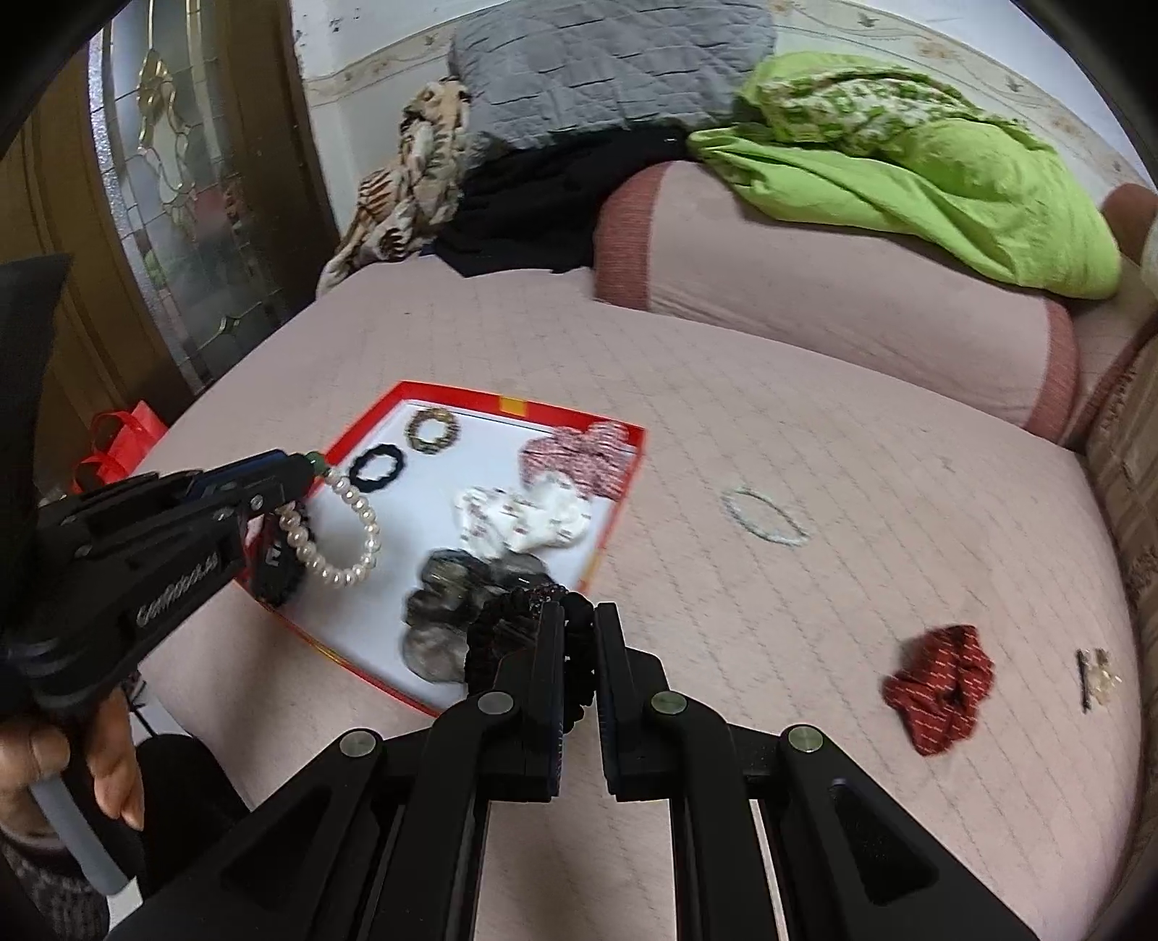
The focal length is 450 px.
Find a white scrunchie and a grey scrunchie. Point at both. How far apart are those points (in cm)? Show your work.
White scrunchie: pixel (522, 522), depth ≈ 25.6 cm
Grey scrunchie: pixel (441, 608), depth ≈ 24.5 cm
Offset in the image plane ≈ 6.8 cm
Depth offset = 25.6 − 24.5 = 1.1 cm
Straight-line distance = √(offset in the image plane² + depth offset²) = √(6.8² + 1.1²) = 6.9 cm
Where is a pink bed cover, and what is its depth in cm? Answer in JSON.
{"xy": [796, 449], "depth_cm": 37.3}
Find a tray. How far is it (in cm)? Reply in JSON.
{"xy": [579, 420], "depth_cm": 37.7}
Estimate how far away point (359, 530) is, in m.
0.329
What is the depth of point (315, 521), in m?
0.338
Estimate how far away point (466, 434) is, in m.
0.399
